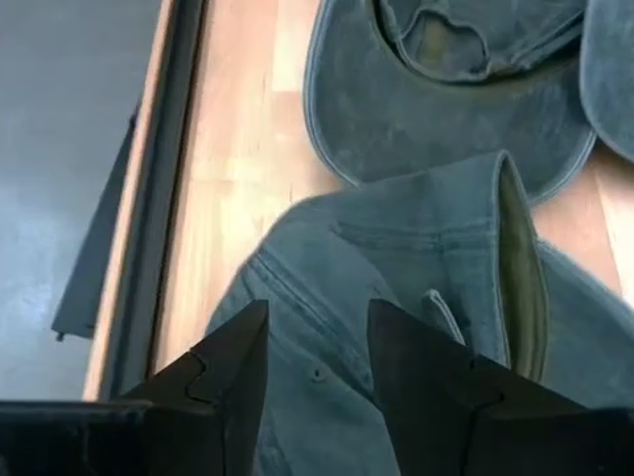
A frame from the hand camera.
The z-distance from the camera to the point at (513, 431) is 53mm.
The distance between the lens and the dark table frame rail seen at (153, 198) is 240mm.
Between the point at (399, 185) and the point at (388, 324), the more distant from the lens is the point at (399, 185).
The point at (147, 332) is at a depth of 213mm.
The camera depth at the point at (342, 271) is 207mm.
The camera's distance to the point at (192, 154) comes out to 262mm.
